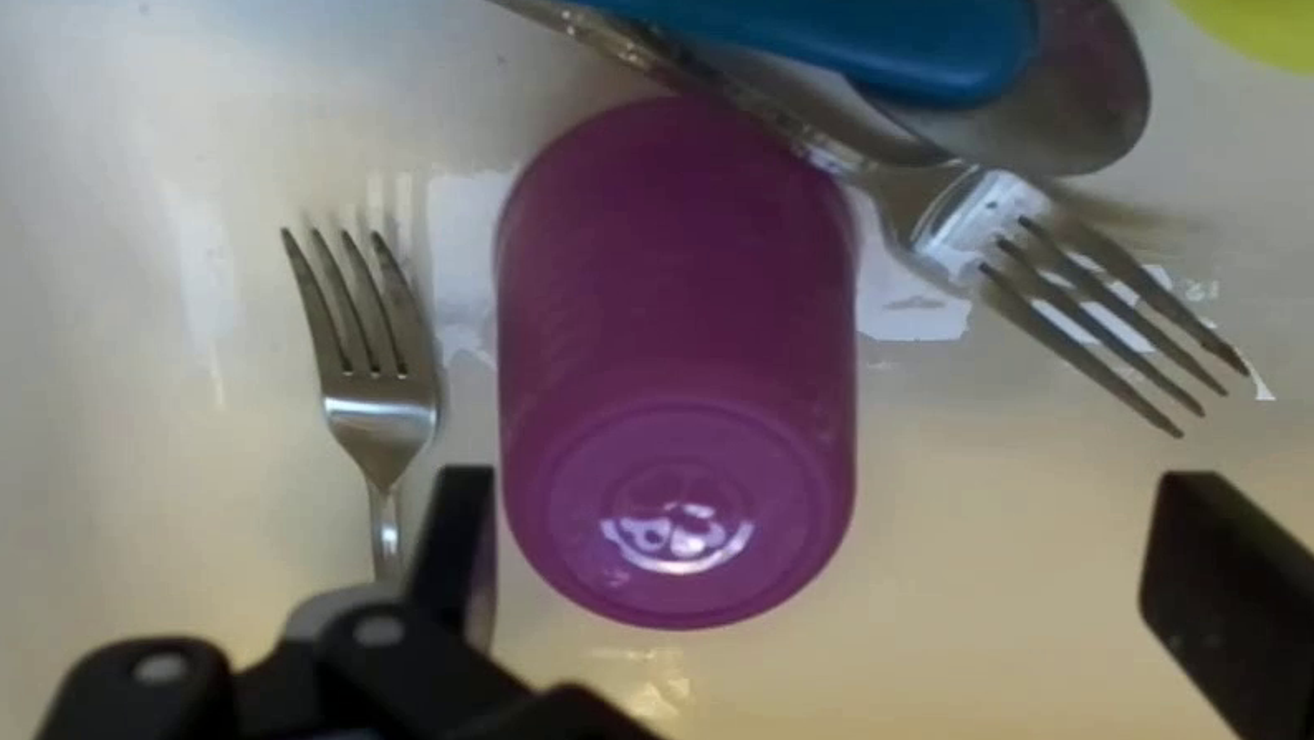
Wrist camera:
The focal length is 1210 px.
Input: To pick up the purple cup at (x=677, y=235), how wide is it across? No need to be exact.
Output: approx. 6 cm
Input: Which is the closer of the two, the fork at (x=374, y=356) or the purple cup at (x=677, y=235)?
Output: the purple cup
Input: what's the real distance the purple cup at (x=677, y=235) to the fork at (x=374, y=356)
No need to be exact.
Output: approx. 9 cm
